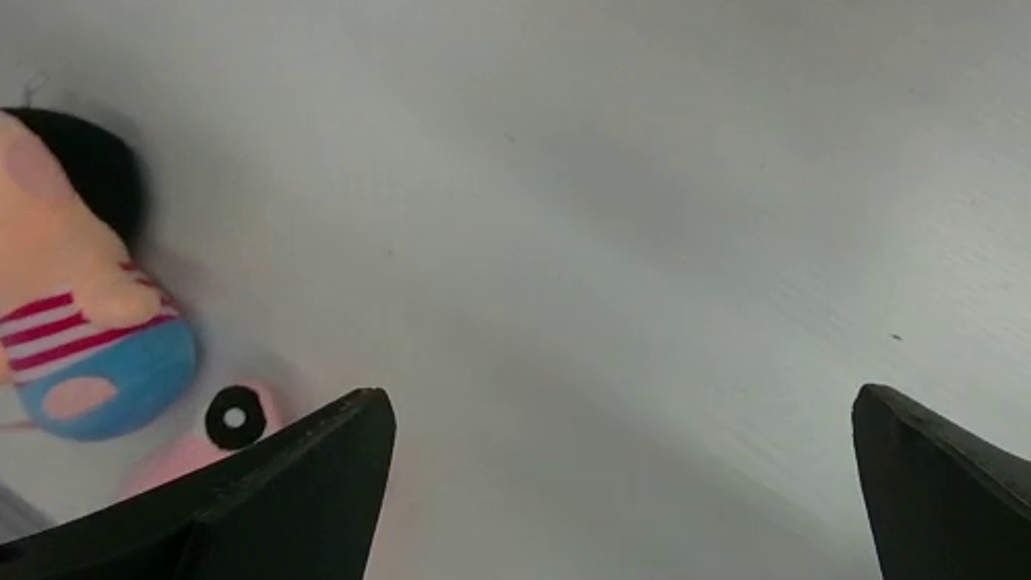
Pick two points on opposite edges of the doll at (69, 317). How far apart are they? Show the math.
Real span ~ 16.0 cm
Edge pixels: (23, 108), (96, 439)
Span in pixels = sqrt((96 - 23)**2 + (439 - 108)**2) = 339 px
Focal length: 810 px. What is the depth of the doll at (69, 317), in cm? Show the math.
Depth = focal length * real span / span in pixels = 810 * 16.0 / 339 = 38.2 cm
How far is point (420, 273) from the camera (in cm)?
39.8
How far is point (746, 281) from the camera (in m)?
0.359
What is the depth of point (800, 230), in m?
0.350
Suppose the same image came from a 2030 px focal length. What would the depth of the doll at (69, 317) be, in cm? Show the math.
Depth = focal length * real span / span in pixels = 2030 * 16.0 / 339 = 95.8 cm
